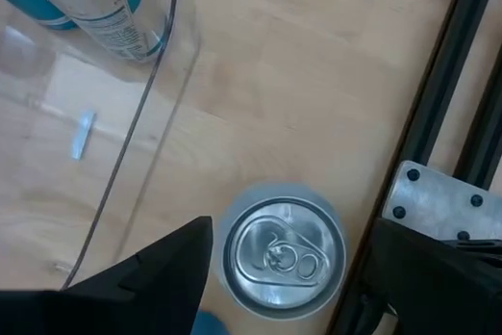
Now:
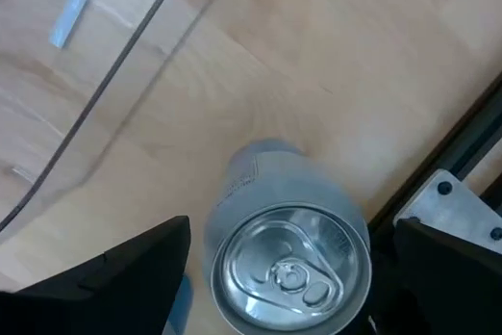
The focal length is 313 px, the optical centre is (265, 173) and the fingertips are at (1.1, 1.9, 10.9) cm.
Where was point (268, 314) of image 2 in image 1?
[277, 295]
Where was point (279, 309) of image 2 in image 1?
[283, 288]
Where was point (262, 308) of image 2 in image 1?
[270, 291]
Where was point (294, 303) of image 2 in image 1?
[293, 279]
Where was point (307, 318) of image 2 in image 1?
[308, 290]
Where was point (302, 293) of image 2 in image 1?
[296, 269]
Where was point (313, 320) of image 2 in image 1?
[313, 291]
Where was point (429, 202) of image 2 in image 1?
[405, 190]
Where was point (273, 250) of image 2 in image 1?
[263, 241]
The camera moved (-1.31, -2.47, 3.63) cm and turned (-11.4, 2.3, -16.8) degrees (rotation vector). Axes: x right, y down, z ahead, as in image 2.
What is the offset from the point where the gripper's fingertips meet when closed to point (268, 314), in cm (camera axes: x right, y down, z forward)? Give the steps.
Same point in image 1: (277, 295)
Lens distortion: small
With the camera's turn undone = (277, 295) rotated by (11.4, -2.3, 16.8) degrees = (239, 225)
Disparity in y = 225 - 314 = -89 px
Pixels from centre = 225 - 173 = 52 px
Depth = (focal length × move down - pixels from centre × move ahead) / disparity = (313 × (-2.47) - 52 × 3.63) / (-89) = (-773.11 - 188.76) / (-89) = -961.87 / (-89) = 10.8 cm
Right of the camera = (x - centre x) × depth / focal length = (268 - 265) × 10.8 / 313 = 0.1 cm
Down from the camera = (y - centre y) × depth / focal length = (314 - 173) × 10.8 / 313 = 4.9 cm
From the fingertips = (right, down, depth) - fingertips = (0.1, 4.9, 10.8) - (1.1, 1.9, 10.9) = (-1.0, 3.0, -0.1) cm
Would closing now pinch that exact spot? no
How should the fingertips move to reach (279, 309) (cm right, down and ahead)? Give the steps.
Same point in image 1: (283, 288)
Lens distortion: small
With the camera's turn undone = (283, 288) rotated by (11.4, -2.3, 16.8) degrees = (246, 221)
Disparity in y = 221 - 309 = -88 px
Pixels from centre = 221 - 173 = 48 px
Depth = (focal length × move down - pixels from centre × move ahead) / disparity = (313 × (-2.47) - 48 × 3.63) / (-88) = (-773.11 - 174.24) / (-88) = -947.35 / (-88) = 10.8 cm
Right of the camera = (x - centre x) × depth / focal length = (279 - 265) × 10.8 / 313 = 0.5 cm
Down from the camera = (y - centre y) × depth / focal length = (309 - 173) × 10.8 / 313 = 4.7 cm
From the fingertips = (right, down, depth) - fingertips = (0.5, 4.7, 10.8) - (1.1, 1.9, 10.9) = (-0.6, 2.8, -0.1) cm
Would closing now pinch that exact spot? no
